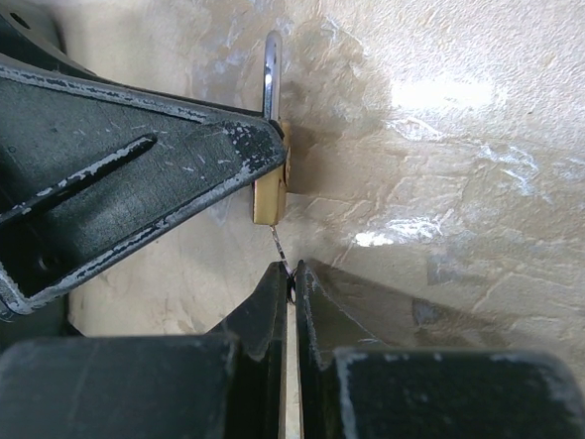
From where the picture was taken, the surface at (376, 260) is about 13cm away.
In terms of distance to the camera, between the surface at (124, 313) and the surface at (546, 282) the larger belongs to the surface at (124, 313).
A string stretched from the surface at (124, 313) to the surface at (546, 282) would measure 27cm.
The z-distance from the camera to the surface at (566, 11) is 9cm.
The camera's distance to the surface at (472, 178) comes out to 11cm.
